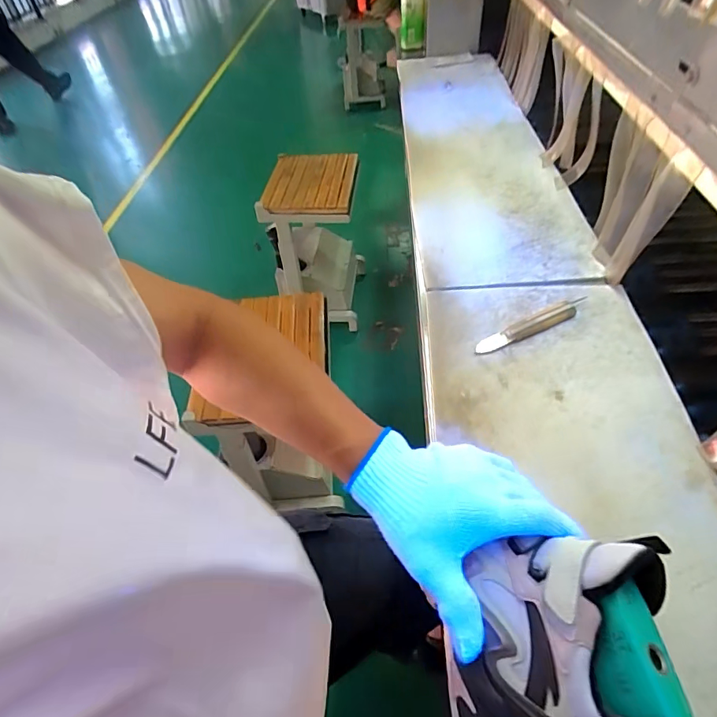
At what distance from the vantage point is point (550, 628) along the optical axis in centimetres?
31.2

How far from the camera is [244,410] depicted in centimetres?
44.5

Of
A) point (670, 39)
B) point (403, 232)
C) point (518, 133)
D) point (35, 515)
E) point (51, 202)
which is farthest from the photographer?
point (403, 232)

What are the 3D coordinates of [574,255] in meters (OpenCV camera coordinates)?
(0.354, -0.168, 0.757)

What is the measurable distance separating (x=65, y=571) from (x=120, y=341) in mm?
165

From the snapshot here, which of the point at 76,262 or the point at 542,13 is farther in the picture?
the point at 542,13

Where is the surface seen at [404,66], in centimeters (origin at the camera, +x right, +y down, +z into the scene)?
(15.9, -101.0, 160.1)

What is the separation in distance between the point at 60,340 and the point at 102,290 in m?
0.069

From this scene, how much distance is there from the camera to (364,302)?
1900 mm

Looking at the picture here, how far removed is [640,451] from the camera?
0.519 metres

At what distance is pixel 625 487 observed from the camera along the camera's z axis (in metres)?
0.493

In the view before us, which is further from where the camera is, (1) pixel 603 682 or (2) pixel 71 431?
(1) pixel 603 682

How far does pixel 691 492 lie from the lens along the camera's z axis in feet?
1.592

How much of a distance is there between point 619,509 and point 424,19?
1668mm

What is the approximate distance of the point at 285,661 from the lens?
377 millimetres

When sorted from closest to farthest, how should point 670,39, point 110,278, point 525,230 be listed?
point 110,278 < point 670,39 < point 525,230

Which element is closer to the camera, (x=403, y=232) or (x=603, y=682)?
(x=603, y=682)

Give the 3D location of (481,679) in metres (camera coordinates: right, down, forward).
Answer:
(0.088, 0.229, 0.331)

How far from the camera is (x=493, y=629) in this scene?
33.7 centimetres

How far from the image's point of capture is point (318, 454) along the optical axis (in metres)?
0.406

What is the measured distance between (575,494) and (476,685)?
0.766 feet

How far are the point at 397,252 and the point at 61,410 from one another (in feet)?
6.635
